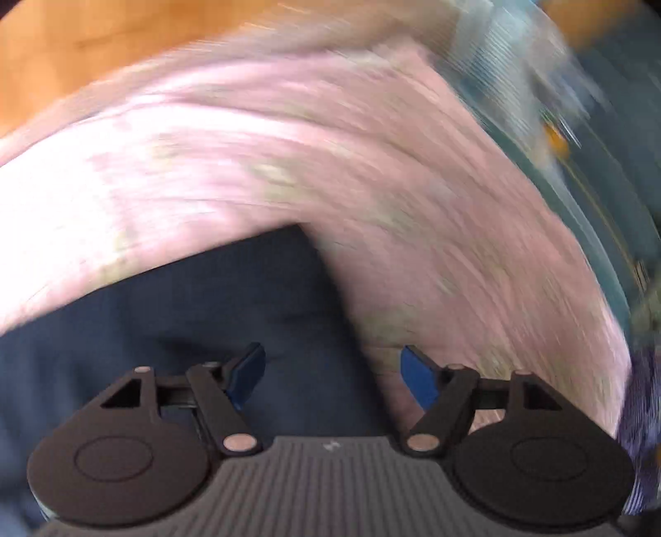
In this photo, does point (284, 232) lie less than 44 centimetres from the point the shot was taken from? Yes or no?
Yes.
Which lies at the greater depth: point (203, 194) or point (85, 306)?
Point (203, 194).
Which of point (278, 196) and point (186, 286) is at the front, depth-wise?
Point (186, 286).
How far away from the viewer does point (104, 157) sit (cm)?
17.8 centimetres.
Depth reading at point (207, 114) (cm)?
21.9 centimetres.
